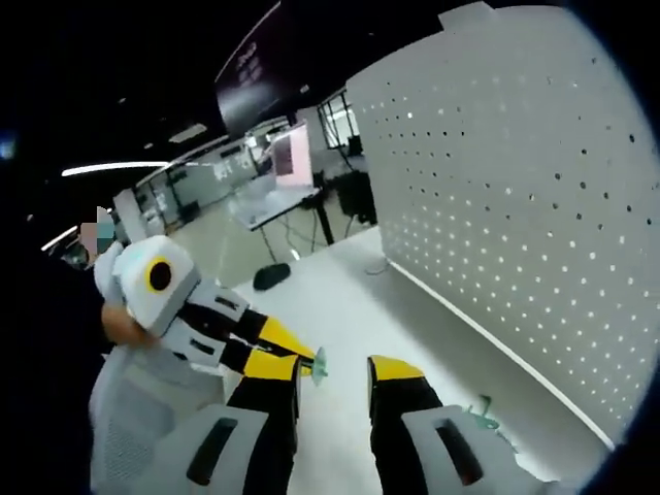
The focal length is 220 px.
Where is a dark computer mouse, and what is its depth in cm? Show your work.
Pixel: (269, 275)
Edge pixels: (253, 284), (289, 266)
Size in the image = sqrt((289 - 253)^2 + (284 - 266)^2) = 40 px
Real size: about 9.7 cm
Depth = focal length * real size / size in the image = 220 * 9.7 / 40 = 53.4 cm
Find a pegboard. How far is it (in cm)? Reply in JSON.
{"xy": [514, 183], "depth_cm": 14.0}
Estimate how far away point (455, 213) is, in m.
0.233
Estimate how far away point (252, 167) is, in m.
4.777
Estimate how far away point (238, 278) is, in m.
2.770
